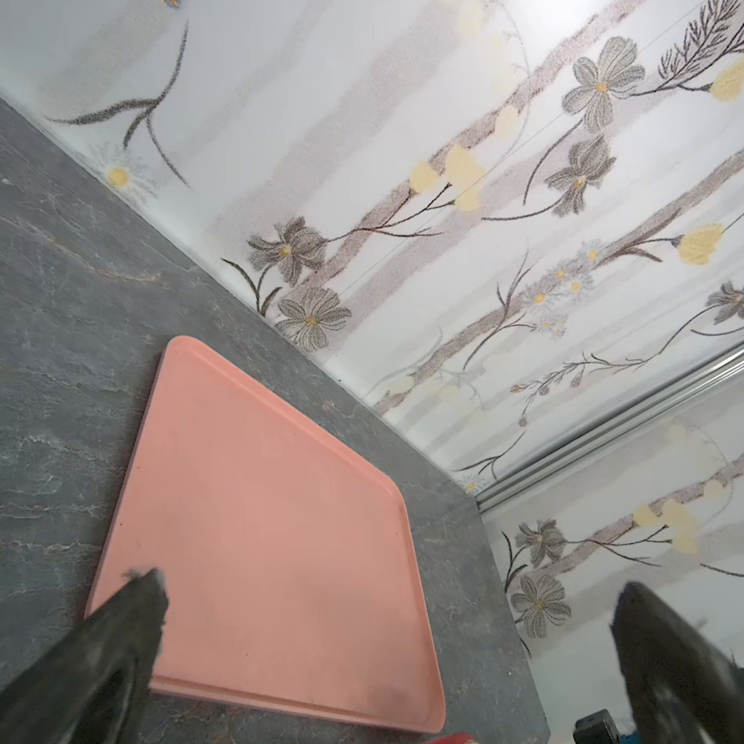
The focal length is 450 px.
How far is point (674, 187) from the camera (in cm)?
66.2
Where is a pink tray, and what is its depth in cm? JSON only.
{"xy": [266, 520], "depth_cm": 40.4}
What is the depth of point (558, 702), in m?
0.758
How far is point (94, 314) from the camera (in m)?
0.369
